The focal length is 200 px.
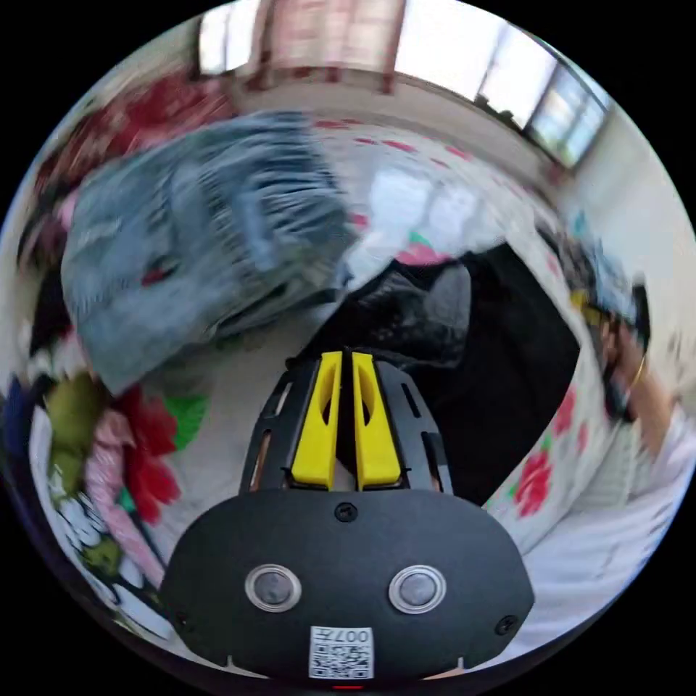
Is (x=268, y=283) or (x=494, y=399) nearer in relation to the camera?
(x=268, y=283)

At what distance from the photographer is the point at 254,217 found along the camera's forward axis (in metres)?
0.13

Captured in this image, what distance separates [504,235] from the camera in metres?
0.46

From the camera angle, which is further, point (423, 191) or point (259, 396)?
point (423, 191)

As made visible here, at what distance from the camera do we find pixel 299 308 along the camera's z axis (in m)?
0.26

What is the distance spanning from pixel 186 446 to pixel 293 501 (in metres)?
0.24

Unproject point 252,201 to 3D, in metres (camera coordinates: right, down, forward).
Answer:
(-0.082, -0.128, 0.130)

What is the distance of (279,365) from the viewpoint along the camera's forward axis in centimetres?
24.1

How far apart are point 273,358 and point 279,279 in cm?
11.7

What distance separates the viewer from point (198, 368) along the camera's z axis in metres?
0.22

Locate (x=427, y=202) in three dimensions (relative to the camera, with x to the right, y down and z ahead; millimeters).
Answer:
(206, -409, 435)

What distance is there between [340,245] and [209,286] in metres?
0.12

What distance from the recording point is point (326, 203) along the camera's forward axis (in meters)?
0.14

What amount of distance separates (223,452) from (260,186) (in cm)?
27.9

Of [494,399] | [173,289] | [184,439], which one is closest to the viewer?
[173,289]

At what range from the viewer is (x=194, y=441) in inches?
7.49

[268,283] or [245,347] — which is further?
[245,347]

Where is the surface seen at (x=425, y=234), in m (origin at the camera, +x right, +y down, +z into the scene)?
(0.162, -0.259, 0.378)

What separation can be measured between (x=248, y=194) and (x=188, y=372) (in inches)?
8.61

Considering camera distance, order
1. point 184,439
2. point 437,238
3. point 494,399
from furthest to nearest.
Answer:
point 437,238 → point 494,399 → point 184,439

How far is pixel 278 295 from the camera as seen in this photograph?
0.17 meters

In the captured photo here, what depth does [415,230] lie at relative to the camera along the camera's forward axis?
1.232ft

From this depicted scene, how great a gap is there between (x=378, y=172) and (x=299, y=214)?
557 millimetres
